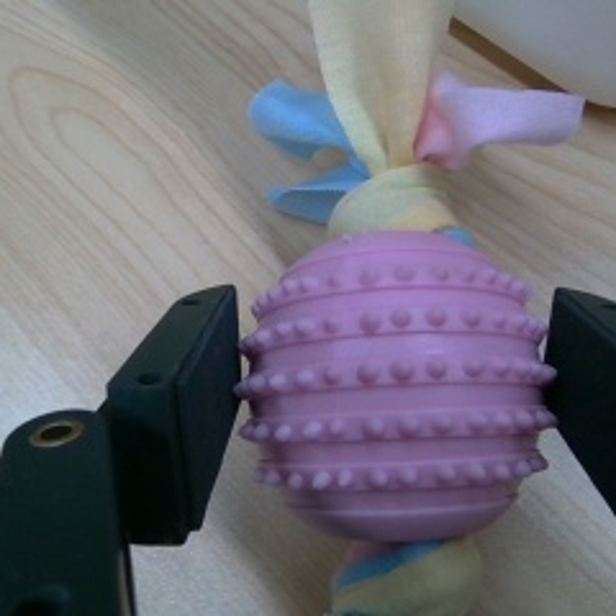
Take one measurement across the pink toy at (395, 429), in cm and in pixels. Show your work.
Real size ≈ 4.3 cm
Opposite edges: (395, 232), (395, 540)
Apparent size = 540 - 232 = 308 px
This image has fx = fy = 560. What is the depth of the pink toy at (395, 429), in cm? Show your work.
Depth = focal length * real size / apparent size = 560 * 4.3 / 308 = 7.8 cm
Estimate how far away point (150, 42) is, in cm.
17.2
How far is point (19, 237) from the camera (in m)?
0.149
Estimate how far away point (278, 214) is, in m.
0.150
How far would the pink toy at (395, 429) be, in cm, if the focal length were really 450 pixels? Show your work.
Depth = focal length * real size / apparent size = 450 * 4.3 / 308 = 6.3 cm
